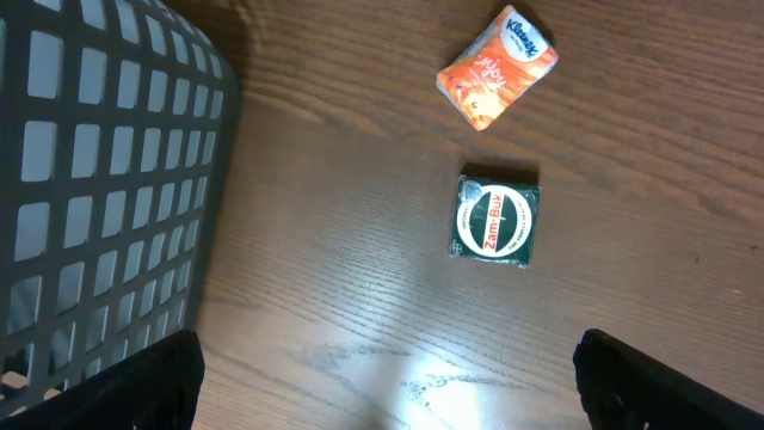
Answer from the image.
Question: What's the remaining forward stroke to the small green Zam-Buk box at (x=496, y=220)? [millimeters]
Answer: Approximately 194 mm.

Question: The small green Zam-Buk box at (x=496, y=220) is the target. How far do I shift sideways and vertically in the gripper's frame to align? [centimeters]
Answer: 8.5 cm right and 6.2 cm down.

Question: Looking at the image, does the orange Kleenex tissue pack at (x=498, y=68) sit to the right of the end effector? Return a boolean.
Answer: True

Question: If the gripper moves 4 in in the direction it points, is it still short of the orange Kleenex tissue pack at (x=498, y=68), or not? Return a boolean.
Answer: True

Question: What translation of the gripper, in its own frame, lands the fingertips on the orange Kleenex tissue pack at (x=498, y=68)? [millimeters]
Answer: 80 mm right, 45 mm up and 219 mm forward.

